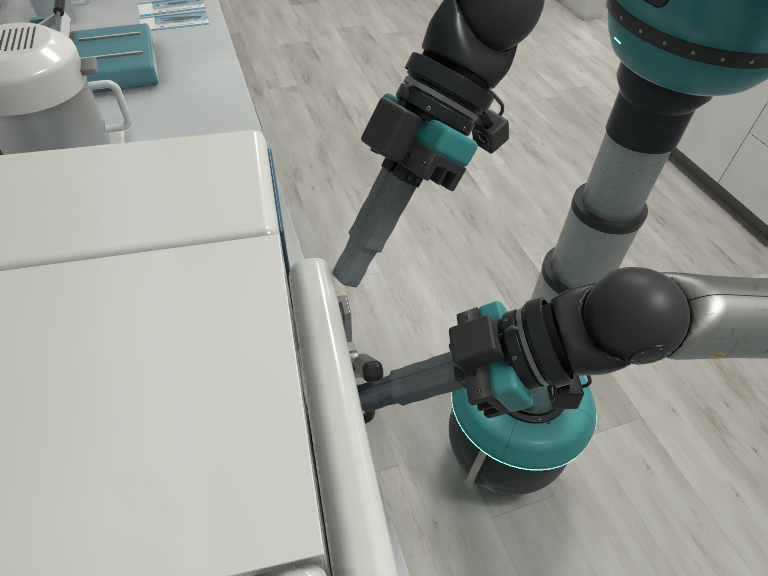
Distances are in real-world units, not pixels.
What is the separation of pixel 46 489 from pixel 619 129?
0.77m

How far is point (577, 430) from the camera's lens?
1.26m

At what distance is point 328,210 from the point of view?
234.7 cm

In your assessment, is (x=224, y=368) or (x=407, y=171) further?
(x=407, y=171)

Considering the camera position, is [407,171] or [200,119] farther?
[200,119]

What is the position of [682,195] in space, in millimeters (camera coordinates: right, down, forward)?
(1375, -426, 2477)

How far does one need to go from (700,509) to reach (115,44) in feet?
6.52

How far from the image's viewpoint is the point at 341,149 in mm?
2646

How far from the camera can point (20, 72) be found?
0.73 m

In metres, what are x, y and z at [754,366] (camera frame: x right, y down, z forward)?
(1.286, 0.273, 1.868)

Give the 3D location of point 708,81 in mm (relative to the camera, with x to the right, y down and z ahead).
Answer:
(373, -238, 619)

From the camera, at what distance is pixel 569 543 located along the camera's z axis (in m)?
1.47

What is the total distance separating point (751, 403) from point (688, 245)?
2.444 feet

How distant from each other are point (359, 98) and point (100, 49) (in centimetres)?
184.0

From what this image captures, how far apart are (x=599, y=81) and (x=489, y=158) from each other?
1084 millimetres

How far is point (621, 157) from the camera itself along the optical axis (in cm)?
77.9

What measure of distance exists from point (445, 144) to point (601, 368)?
193 millimetres

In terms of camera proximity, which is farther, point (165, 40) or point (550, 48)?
point (550, 48)

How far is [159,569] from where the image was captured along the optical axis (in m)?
0.27

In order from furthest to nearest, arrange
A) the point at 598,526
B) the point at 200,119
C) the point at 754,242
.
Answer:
1. the point at 754,242
2. the point at 598,526
3. the point at 200,119

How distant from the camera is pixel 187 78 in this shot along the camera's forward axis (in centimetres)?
129.0

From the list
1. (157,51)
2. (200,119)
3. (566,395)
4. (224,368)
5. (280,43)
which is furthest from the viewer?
(280,43)

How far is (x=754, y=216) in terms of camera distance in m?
2.33
